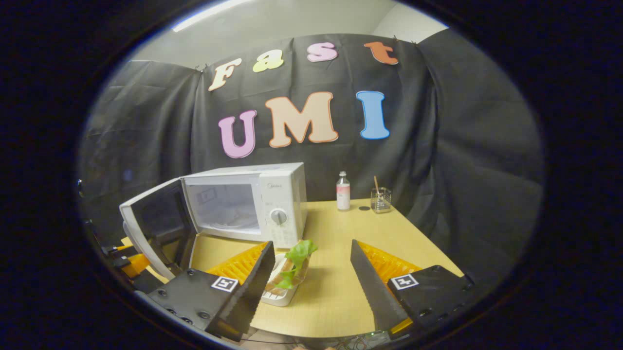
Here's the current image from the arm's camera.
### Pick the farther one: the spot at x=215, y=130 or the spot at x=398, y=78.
the spot at x=215, y=130

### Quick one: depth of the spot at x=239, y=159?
0.843 meters

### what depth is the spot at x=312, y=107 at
0.725 meters

